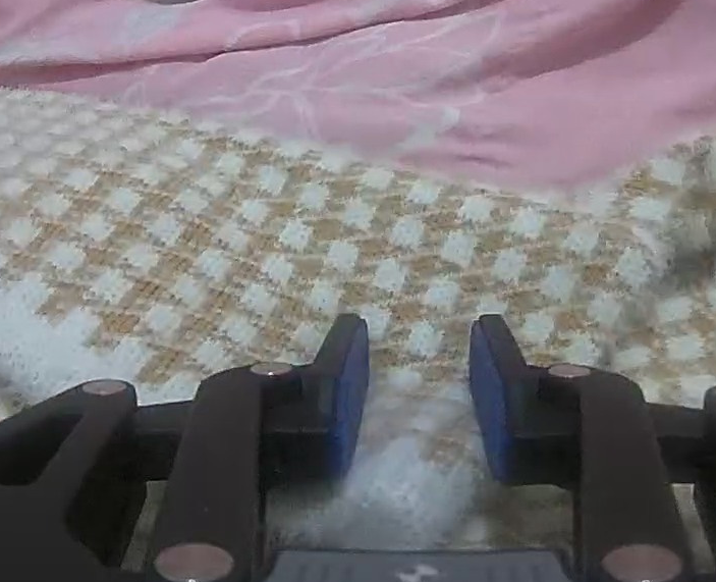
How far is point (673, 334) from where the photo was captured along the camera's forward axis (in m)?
0.15

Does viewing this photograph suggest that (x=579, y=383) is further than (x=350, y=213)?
No

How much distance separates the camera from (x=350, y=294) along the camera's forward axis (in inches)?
5.50

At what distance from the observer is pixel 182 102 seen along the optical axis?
0.23 m

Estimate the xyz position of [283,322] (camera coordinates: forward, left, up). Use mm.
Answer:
(135, 13, -6)

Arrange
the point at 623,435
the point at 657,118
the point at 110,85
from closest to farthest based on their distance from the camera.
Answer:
the point at 623,435
the point at 657,118
the point at 110,85

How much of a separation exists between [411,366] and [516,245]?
34mm

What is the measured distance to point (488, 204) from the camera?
15.0 centimetres

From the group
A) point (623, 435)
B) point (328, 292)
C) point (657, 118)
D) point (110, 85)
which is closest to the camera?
point (623, 435)

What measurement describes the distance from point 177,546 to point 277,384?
0.04 metres

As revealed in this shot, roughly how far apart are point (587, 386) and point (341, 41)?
6.52 inches

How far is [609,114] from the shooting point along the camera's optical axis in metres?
0.19

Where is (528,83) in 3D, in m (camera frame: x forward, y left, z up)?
(0.205, -0.048, 0.058)

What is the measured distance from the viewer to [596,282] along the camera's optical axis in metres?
0.14

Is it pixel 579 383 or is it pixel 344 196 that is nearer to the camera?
pixel 579 383

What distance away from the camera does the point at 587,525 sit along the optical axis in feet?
0.21

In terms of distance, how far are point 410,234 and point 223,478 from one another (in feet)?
0.27

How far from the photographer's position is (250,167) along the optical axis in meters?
0.16

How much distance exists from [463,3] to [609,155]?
0.07 metres

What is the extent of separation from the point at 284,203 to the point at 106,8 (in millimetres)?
178

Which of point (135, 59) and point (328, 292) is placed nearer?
point (328, 292)

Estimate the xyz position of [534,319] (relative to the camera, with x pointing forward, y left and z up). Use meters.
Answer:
(0.132, -0.031, -0.005)

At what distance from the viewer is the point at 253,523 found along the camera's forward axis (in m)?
0.07
